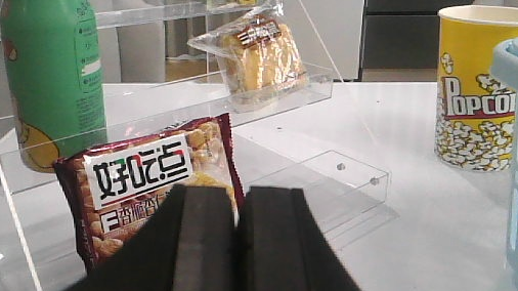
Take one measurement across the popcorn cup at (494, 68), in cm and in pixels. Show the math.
True size ≈ 19.8 cm
Edge pixels: (488, 171), (499, 6)
Size in the image = √((499 − 488)² + (171 − 6)²) = 165 px
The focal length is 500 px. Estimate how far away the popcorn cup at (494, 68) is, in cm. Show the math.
Distance from the camera = focal length × true size ÷ size in the image = 500 × 19.8 ÷ 165 = 60.0 cm
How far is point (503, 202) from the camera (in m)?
0.523
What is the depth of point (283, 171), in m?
0.595
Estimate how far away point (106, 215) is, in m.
0.345
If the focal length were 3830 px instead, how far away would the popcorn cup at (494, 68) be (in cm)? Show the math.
Distance from the camera = focal length × true size ÷ size in the image = 3830 × 19.8 ÷ 165 = 459.6 cm
